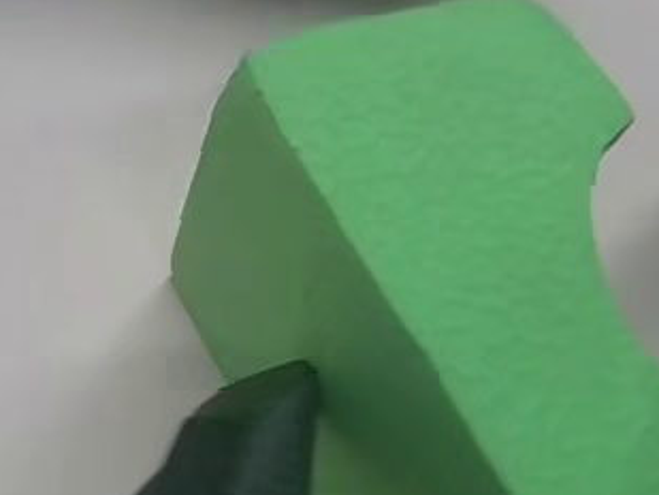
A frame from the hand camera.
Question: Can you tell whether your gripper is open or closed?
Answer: No, only one dark tip is visible

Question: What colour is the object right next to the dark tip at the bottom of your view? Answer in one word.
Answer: Green

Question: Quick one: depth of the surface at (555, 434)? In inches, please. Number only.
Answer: 3.1

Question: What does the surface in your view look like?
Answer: A plain, pale grey or white surface

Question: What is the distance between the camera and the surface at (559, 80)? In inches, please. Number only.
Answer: 4.1

